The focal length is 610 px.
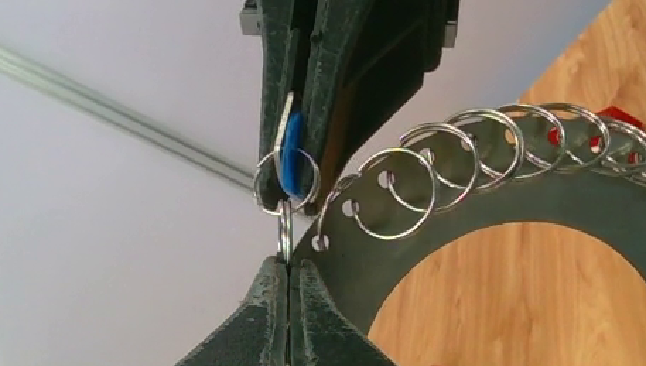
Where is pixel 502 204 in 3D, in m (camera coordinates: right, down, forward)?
(0.043, 0.005, 0.150)

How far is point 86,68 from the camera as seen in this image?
0.999 m

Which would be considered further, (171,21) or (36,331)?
(171,21)

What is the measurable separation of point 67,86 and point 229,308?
465 mm

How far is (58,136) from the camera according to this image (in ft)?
3.213

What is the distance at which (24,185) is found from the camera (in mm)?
908

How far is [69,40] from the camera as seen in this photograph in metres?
0.964

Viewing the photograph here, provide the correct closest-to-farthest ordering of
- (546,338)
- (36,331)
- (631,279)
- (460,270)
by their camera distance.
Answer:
(631,279) → (546,338) → (460,270) → (36,331)

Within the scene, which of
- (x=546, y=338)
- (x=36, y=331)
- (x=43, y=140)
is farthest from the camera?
(x=43, y=140)

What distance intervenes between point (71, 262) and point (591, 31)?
2.446ft

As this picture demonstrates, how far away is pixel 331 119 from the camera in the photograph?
0.162 m

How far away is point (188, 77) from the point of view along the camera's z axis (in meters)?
0.965

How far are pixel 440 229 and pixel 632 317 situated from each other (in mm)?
354

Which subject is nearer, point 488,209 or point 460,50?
point 488,209

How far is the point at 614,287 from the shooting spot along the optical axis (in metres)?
0.467

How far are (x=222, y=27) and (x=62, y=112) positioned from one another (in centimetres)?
33.4

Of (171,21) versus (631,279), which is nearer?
(631,279)

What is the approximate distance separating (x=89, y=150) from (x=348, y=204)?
93.3 cm

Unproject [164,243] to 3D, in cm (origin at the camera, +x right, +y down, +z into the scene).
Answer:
(-25.2, 9.7, 95.9)

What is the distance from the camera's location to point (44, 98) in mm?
1010

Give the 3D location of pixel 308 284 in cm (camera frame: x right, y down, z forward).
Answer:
(-0.3, 2.0, 12.0)

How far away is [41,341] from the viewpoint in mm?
793

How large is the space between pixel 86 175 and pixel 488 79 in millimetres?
628
